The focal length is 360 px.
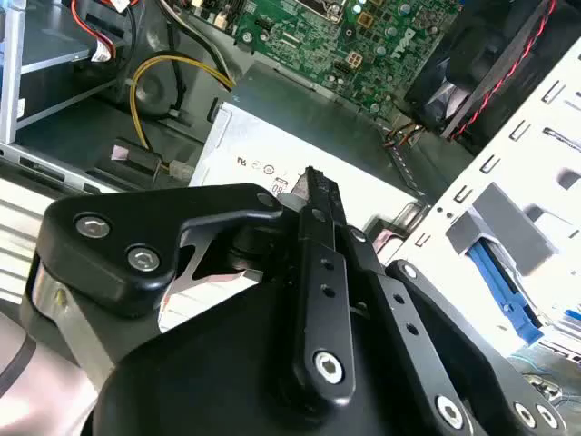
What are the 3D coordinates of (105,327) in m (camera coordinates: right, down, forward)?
(-0.035, 0.021, 0.067)

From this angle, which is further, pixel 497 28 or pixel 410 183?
pixel 410 183

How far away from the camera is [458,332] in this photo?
9.4cm

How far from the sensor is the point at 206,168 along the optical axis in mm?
221

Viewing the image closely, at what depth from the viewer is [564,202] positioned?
387 mm

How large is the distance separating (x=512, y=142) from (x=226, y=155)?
0.16 meters

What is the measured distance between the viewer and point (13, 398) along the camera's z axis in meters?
0.36

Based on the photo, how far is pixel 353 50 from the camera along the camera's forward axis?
310 mm

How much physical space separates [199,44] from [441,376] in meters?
0.33

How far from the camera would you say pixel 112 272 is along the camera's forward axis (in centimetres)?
6.7

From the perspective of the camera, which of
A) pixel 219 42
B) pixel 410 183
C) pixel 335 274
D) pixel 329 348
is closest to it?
pixel 329 348

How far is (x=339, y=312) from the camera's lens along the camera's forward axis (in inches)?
3.04

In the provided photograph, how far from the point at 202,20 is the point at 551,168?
1.219ft

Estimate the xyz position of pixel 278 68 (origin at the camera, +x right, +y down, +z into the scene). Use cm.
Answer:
(-1.0, -13.4, 32.6)

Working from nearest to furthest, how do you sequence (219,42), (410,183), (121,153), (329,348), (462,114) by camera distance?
1. (329,348)
2. (462,114)
3. (121,153)
4. (410,183)
5. (219,42)

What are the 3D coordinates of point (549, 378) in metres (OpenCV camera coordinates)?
(1.328, 0.828, 1.814)

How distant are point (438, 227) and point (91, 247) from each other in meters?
0.20

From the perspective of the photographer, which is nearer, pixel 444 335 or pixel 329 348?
pixel 329 348

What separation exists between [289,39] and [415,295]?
0.27m

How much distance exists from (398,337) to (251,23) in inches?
11.82

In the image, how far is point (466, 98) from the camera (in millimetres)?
197

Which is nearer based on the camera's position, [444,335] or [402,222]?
[444,335]

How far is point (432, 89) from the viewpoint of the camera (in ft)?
0.83
